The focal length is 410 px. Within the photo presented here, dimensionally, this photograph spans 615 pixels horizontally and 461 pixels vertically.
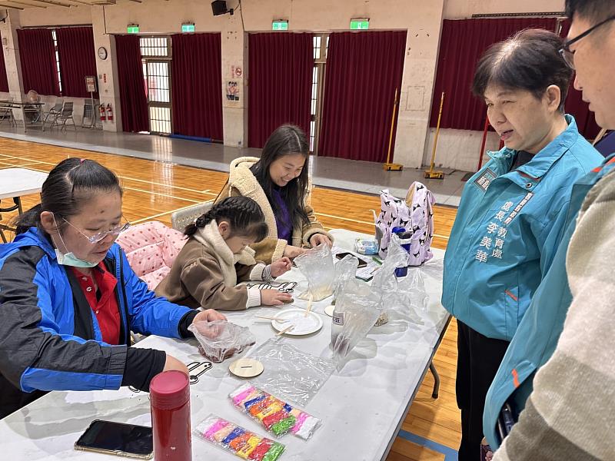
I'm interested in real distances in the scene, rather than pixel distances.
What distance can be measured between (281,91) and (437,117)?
3413 mm

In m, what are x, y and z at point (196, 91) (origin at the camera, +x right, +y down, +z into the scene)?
(-2.77, -3.46, 10.33)

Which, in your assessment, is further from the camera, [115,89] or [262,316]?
[115,89]

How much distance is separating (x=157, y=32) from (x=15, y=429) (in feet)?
36.7

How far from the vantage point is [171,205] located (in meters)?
5.27

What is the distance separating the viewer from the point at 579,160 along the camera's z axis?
3.63ft

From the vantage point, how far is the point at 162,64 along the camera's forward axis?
10820mm

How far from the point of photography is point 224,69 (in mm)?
9508

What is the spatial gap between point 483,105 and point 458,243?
6741mm

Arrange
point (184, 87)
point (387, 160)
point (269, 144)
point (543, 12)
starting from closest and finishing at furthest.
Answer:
point (269, 144), point (543, 12), point (387, 160), point (184, 87)

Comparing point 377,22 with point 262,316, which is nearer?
point 262,316

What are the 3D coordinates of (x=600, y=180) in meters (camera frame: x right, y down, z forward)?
(0.32, -0.05, 0.46)

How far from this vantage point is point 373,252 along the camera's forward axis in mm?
2184

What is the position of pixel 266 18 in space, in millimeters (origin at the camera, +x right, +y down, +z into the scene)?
(-865, -4453, 8695)

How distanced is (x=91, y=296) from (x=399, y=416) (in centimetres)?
97

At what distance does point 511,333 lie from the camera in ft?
3.72

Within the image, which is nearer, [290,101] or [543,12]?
[543,12]

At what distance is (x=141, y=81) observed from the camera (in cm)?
1119

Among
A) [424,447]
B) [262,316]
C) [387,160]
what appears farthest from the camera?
[387,160]

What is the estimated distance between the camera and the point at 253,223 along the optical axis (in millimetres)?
1720

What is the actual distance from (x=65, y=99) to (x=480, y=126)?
11687mm

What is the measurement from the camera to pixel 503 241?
1.14 metres

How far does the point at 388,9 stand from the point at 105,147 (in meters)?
6.46
